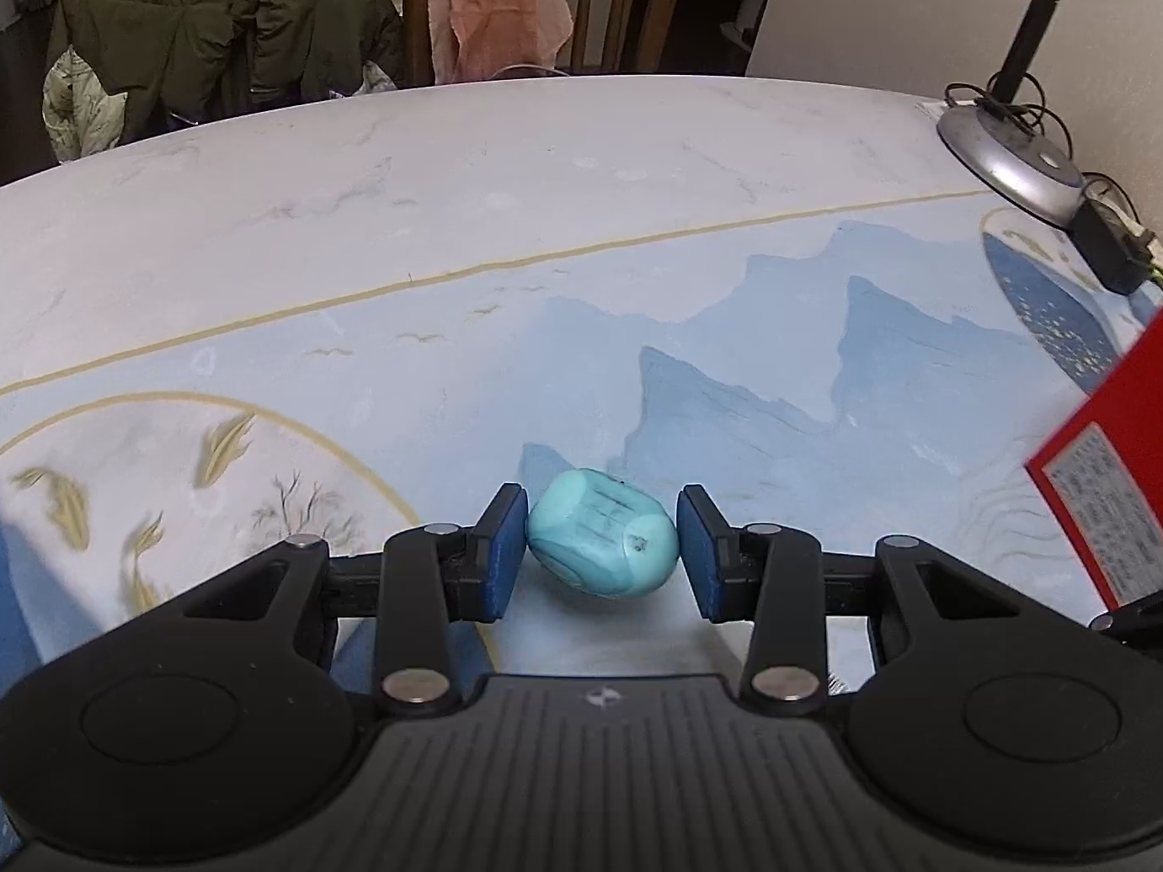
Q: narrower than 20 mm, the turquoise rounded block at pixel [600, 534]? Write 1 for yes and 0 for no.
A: 0
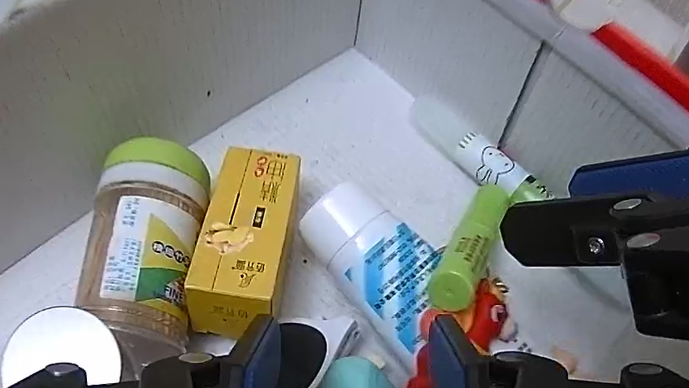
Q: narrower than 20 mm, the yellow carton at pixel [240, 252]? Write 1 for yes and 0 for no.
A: 0
